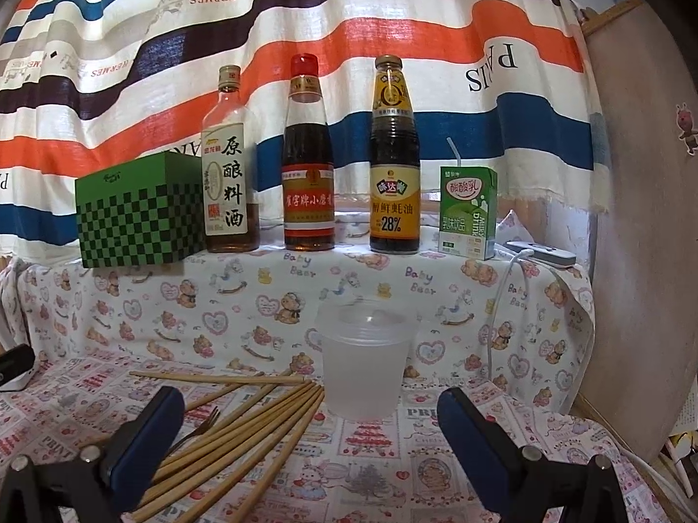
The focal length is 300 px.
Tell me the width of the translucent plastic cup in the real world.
3 inches
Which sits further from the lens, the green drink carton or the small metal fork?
the green drink carton
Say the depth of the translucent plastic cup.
10 inches
